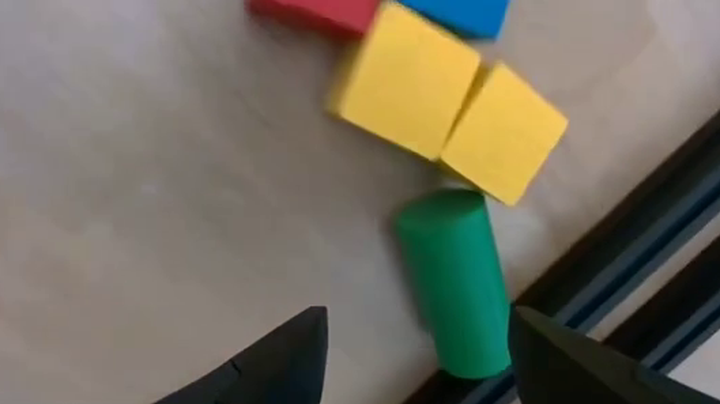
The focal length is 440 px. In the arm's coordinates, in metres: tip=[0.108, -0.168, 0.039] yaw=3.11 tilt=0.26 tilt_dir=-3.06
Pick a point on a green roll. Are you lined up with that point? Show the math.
Green roll: at (455, 280)
Where the gripper would land: (368, 254)
Gap right in the picture ≈ 0.021 m
Gap up in the picture ≈ 0.000 m
Picture right, in the arm's axes = (cos(yaw), sin(yaw)) = (cos(3.11), sin(3.11)) = (-1.000, 0.032)
Picture up, in the arm's axes = (-sin(yaw), cos(yaw)) = (-0.032, -1.000)
Move = gap right · picture right + gap up · picture up = 0.021 · (-1.000, 0.032) + 0.000 · (-0.032, -1.000) = (-0.021, 0.001) m
New position = tip + move = (0.108, -0.168) + (-0.021, 0.001) = (0.087, -0.167) m
Length of the move = √((-0.021)² + 0.001²) = 0.021 m
Lined up (within 0.02 m)? 0.021 ≥ 0.02, so no
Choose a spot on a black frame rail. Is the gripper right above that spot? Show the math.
Black frame rail: at (655, 321)
Where the gripper would land: (368, 254)
Gap right in the picture ≈ 0.126 m
Gap up in the picture ≈ -0.038 m
Picture right, in the arm's axes = (cos(yaw), sin(yaw)) = (cos(3.11), sin(3.11)) = (-1.000, 0.032)
Picture up, in the arm's axes = (-sin(yaw), cos(yaw)) = (-0.032, -1.000)
Move = gap right · picture right + gap up · picture up = 0.126 · (-1.000, 0.032) + (-0.038) · (-0.032, -1.000) = (-0.125, 0.042) m
New position = tip + move = (0.108, -0.168) + (-0.125, 0.042) = (-0.017, -0.126) m
Length of the move = √((-0.125)² + 0.042²) = 0.132 m
Lined up (within 0.02 m)? 0.132 ≥ 0.02, so no
